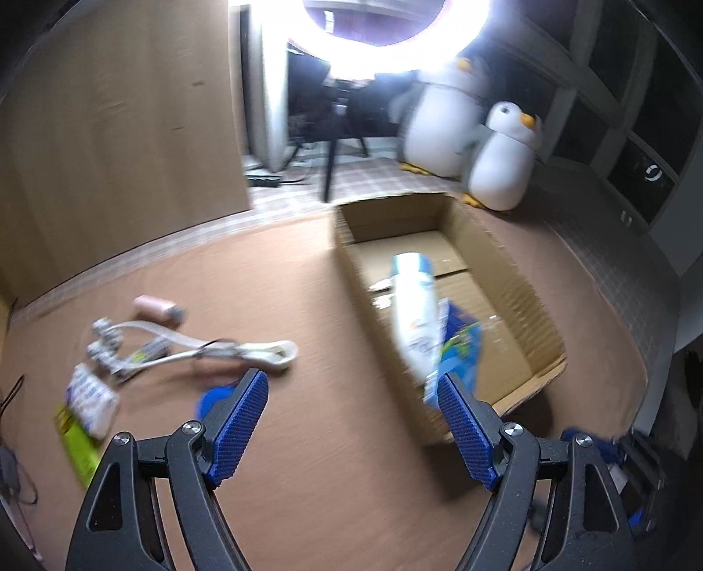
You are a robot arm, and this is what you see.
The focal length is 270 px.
Input: I want to know how far the spot at (494, 278) is from the camera. Tell me briefly.
Output: Looks like 0.30 meters.
Input: Is the spot at (290, 405) more in the foreground than the spot at (449, 143)?
Output: Yep.
Input: Of the spot at (509, 280) and the spot at (222, 453), which lies nearer to the camera? Tell me briefly.
Output: The spot at (222, 453) sits closer.
Input: Order the spot at (536, 215) and the spot at (203, 228) by distance to the camera: which is closest? Tell me briefly.
Output: The spot at (203, 228) is the nearer one.
Input: what's the real distance the spot at (536, 215) to the spot at (449, 143)
Tell me briefly.
Output: Looks like 0.25 meters.
